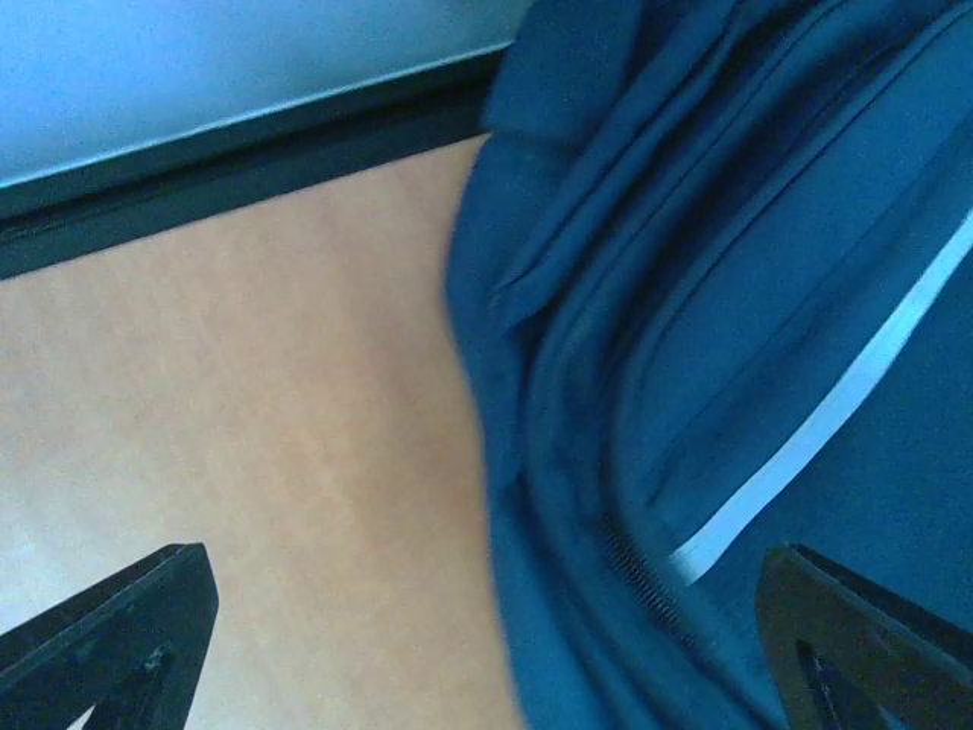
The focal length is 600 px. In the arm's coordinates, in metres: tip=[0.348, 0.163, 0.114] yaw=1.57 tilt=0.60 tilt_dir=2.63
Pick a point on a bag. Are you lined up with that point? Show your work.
Bag: pixel (730, 350)
Where the gripper would land, going straight down: (386, 502)
Offset right in the picture ≈ 0.082 m
Offset up in the picture ≈ 0.044 m
Picture right, in the arm's axes = (cos(yaw), sin(yaw)) = (cos(1.57), sin(1.57)) = (0.001, 1.000)
Picture up, in the arm's axes = (-sin(yaw), cos(yaw)) = (-1.000, 0.001)
Move = offset right × picture right + offset up × picture up = 0.082 × (0.001, 1.000) + 0.044 × (-1.000, 0.001) = (-0.044, 0.082) m
Target = tip + move = (0.348, 0.163) + (-0.044, 0.082) = (0.304, 0.245) m
Distance to move = √((-0.044)² + 0.082²) = 0.093 m
Lined up (within 0.02 m)? 0.093 ≥ 0.02, so no
